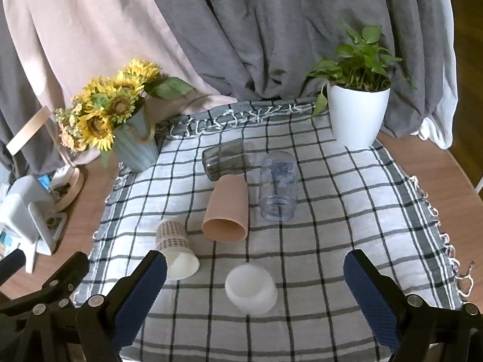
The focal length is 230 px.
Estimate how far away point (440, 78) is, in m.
0.358
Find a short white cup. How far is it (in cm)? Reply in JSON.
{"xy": [250, 290], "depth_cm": 26.7}
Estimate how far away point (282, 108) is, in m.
0.617
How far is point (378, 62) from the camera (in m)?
0.339
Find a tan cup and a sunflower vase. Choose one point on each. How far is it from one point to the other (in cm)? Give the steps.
Tan cup: at (227, 211), depth ≈ 35.8 cm
Sunflower vase: at (120, 116), depth ≈ 39.2 cm
Difference across the image ≈ 28.9 cm
Depth difference = 39.2 - 35.8 = 3.4 cm
Straight-line distance = √(difference across the image² + depth difference²) = √(28.9² + 3.4²) = 29.1 cm
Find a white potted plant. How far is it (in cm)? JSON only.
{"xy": [358, 105], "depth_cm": 40.3}
